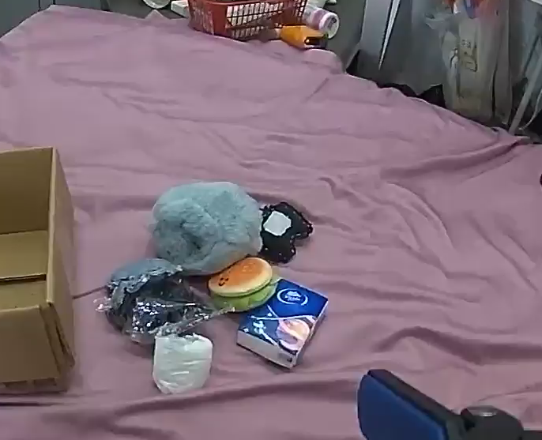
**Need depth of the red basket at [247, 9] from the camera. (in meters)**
0.839 meters

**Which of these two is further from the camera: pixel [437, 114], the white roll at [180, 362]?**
Pixel [437, 114]

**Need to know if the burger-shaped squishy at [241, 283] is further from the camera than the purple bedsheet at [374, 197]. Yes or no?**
No

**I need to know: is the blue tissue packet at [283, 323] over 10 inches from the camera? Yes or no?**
Yes

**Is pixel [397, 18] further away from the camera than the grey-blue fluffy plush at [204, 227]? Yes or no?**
Yes

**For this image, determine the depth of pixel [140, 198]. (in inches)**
21.5 inches

